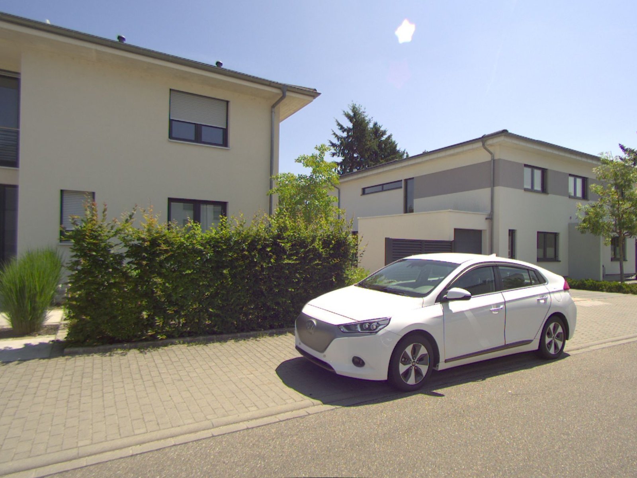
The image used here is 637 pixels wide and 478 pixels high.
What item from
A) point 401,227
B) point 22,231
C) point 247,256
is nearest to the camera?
point 247,256

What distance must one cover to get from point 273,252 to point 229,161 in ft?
17.0

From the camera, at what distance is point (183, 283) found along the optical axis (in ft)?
21.2

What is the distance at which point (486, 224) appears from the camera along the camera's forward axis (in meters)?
18.0

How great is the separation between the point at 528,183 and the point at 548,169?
1.58m

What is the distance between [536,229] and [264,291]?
17.3m

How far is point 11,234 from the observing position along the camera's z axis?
9.97 metres

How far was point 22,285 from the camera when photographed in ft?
20.5

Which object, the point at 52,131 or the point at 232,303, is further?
the point at 52,131

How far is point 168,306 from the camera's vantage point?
20.1 feet

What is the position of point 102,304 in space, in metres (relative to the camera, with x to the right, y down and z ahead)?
(-3.19, 0.93, 5.87)

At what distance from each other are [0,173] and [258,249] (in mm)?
7402

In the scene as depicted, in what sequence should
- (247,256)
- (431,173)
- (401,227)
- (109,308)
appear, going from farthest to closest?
1. (431,173)
2. (401,227)
3. (247,256)
4. (109,308)

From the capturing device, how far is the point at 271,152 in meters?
12.2

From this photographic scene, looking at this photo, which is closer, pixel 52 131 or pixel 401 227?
pixel 52 131

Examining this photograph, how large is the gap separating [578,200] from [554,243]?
10.7 ft

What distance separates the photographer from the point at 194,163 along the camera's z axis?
1101 centimetres

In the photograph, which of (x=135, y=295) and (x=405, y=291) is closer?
(x=405, y=291)

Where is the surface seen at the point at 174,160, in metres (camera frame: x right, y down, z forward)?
(-3.89, -2.04, 10.75)

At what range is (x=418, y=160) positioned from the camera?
21628 millimetres

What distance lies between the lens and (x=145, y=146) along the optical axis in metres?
10.4

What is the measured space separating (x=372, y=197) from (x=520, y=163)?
30.4ft

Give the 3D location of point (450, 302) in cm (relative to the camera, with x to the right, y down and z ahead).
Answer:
(159, 74, 466)
